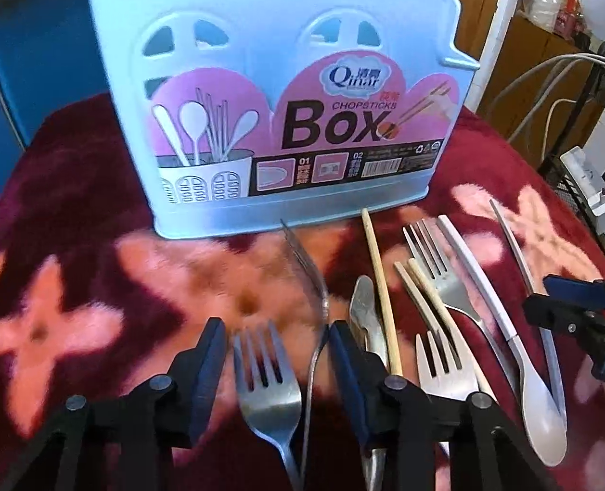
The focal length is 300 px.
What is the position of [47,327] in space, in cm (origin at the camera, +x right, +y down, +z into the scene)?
(-13.1, 4.3, 10.7)

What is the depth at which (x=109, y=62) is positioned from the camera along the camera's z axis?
0.08 m

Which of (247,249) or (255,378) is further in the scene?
(247,249)

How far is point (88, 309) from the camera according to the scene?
0.12 metres

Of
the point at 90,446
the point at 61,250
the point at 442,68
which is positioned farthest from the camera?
the point at 61,250

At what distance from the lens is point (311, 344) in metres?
0.12

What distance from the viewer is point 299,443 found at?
97 mm

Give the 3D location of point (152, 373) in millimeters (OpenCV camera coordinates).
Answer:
(-63, 55, 106)

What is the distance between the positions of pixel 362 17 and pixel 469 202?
0.17 meters

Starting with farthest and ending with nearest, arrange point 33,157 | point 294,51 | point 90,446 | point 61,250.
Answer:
point 33,157
point 61,250
point 294,51
point 90,446

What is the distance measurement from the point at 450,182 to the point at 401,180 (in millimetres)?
73

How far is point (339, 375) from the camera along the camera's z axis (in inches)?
3.97

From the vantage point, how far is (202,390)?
81mm

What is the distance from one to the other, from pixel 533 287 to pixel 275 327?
16.6cm

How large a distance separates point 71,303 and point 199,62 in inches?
5.22

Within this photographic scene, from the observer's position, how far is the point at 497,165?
254mm

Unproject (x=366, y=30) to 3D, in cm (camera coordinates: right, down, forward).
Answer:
(2.6, -8.4, 9.1)

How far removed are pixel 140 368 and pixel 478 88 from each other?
1651 millimetres

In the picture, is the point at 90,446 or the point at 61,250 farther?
the point at 61,250

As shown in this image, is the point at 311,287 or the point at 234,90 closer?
the point at 234,90

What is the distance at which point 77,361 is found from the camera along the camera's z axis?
101 mm

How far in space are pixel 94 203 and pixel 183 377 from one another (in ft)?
0.51

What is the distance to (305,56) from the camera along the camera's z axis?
0.10 m
